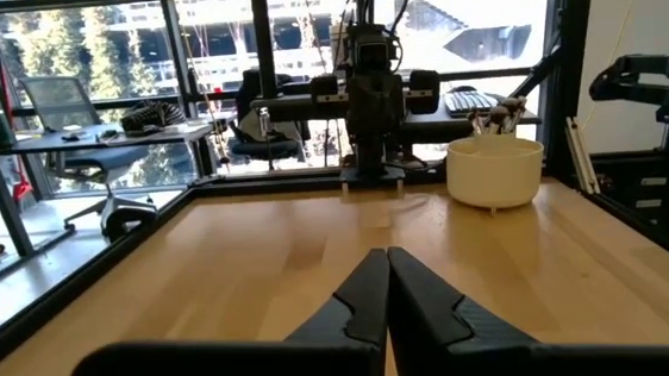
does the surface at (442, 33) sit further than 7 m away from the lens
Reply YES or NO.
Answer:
NO
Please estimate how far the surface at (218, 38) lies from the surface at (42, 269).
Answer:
Looks like 2.04 m.
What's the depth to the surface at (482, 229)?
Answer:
Maybe 0.53 m.
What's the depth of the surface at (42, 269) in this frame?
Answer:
2.44 m, roughly.
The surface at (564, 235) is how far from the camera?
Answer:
Close to 0.50 m.
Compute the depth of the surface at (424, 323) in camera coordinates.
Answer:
It's 0.07 m away.
